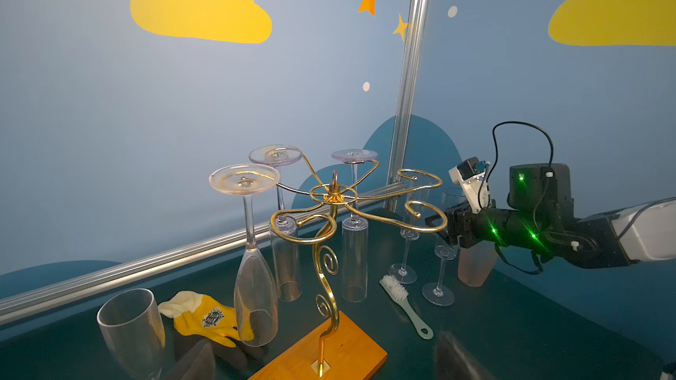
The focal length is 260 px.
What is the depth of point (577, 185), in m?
0.58
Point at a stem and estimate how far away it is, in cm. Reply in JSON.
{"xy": [247, 209], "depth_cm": 28.6}
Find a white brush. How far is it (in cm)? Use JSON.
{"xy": [395, 289], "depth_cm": 60.6}
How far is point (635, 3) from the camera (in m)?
0.47
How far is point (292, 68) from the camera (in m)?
0.62
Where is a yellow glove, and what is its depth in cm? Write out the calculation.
Position in the image: (200, 315)
Endpoints: (196, 334), (206, 294)
Apparent size = √((206 − 196)² + (334 − 294)²) = 41 px
Physical size ≈ 7.7 cm
Distance from the camera = focal length × physical size / apparent size = 260 × 7.7 / 41 = 48.8 cm
